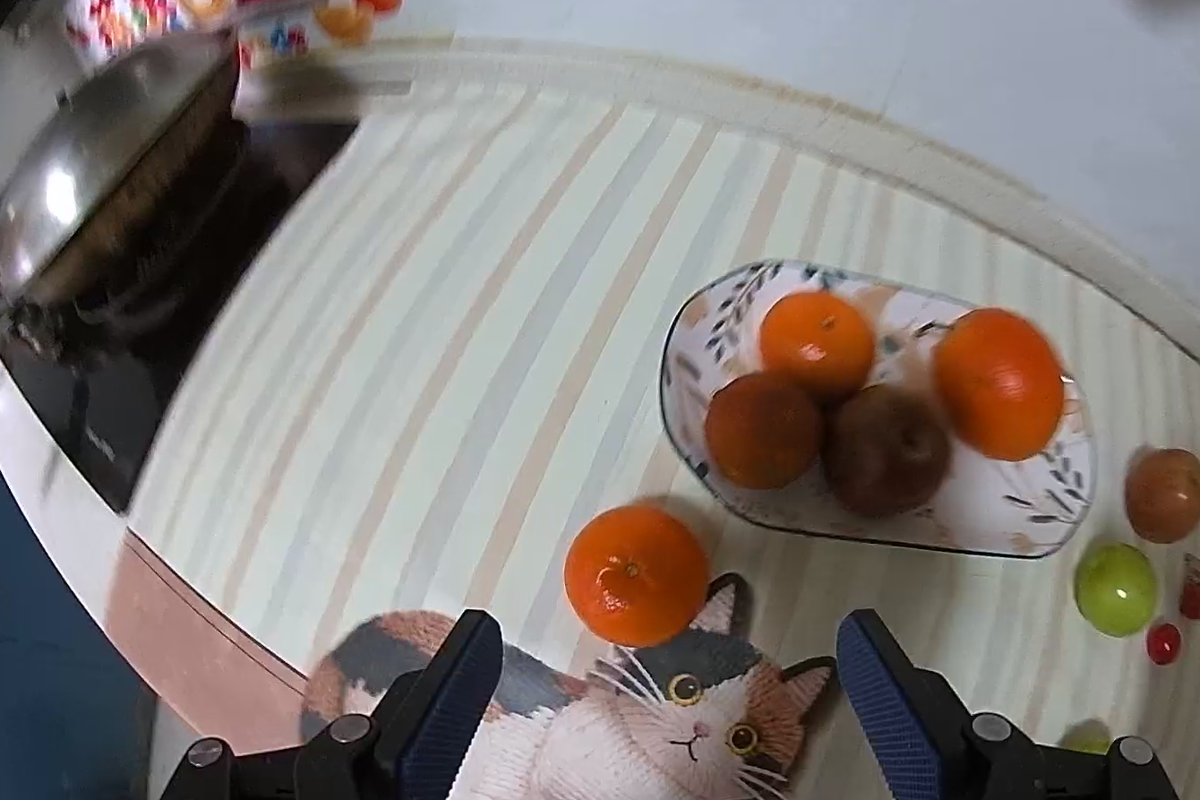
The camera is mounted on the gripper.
Would pushing the large orange at pixel <999, 383> to the left, as seen from the camera, move it toward the dark orange-brown fruit at pixel <762, 430>?
Answer: yes
If a gradient fades the image to black at its top edge, which of the brown apple or the loose orange at pixel <637, 573> would be dimmed more?
Answer: the brown apple
Turning the camera which way, left or right, would succeed in moving the oval floral plate at pixel <1058, 488> toward the centre of the frame?
Answer: right
From the camera's view, would pushing the loose orange at pixel <637, 573> on its right side make it slide toward the brown apple?
Answer: no
To approach the dark orange-brown fruit at pixel <762, 430> from the side facing the large orange at pixel <999, 383>, do I come in from the left or right, in the camera view?
Answer: right
From the viewpoint of someone facing the lens, which side is the loose orange at pixel <637, 573> on when compared to the brown apple, left or right?
Answer: right
